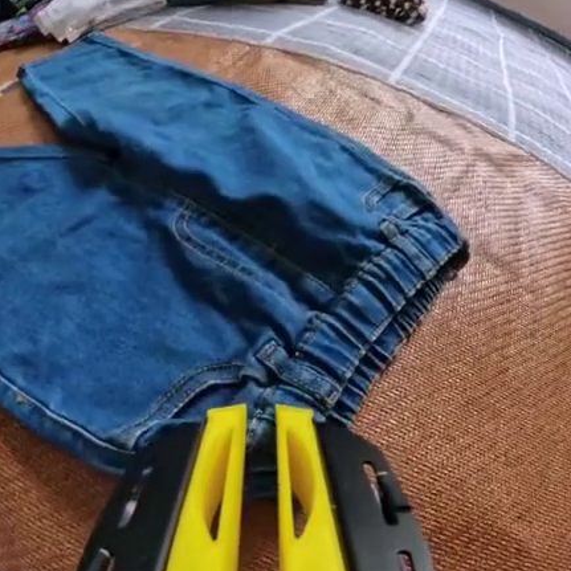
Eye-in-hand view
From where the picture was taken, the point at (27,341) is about 30.8 centimeters away.
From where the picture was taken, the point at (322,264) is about 39.9 centimeters away.
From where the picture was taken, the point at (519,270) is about 48.8 centimeters away.
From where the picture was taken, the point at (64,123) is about 51.0 centimeters away.
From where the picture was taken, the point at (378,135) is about 62.4 centimeters away.
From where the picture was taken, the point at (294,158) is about 48.2 centimeters away.
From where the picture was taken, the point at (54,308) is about 33.5 centimeters away.
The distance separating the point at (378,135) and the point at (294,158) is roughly 22.2 centimeters.
